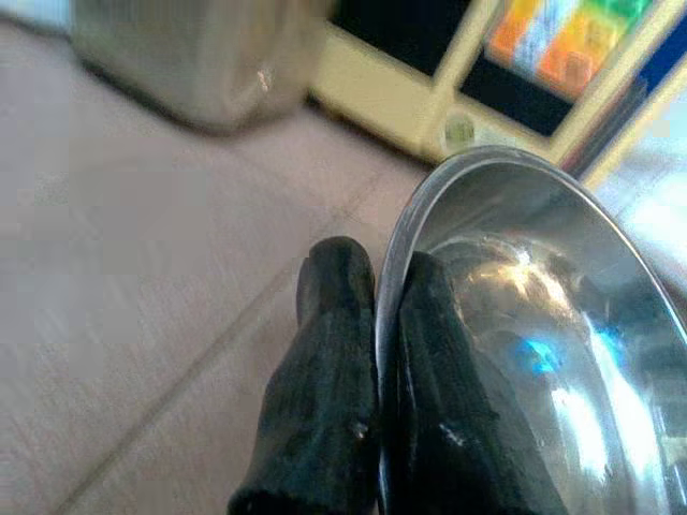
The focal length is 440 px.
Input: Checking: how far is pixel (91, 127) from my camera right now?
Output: I'd say 21 centimetres.
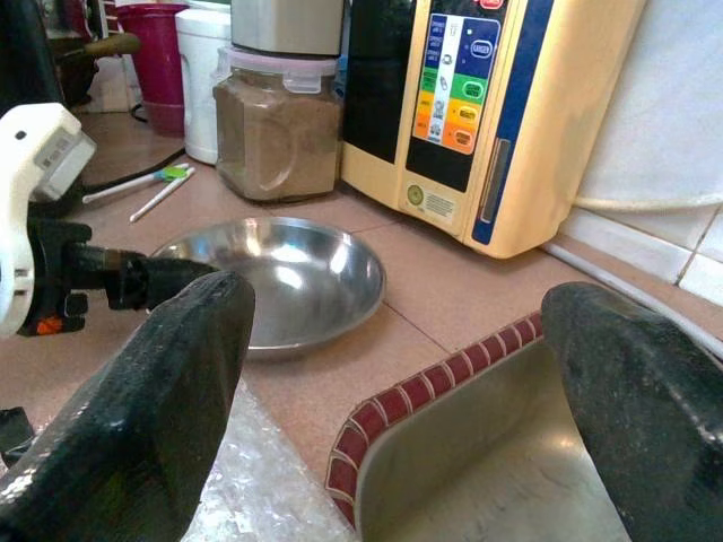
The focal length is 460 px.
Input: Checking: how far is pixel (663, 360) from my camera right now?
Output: I'd say 7 centimetres.
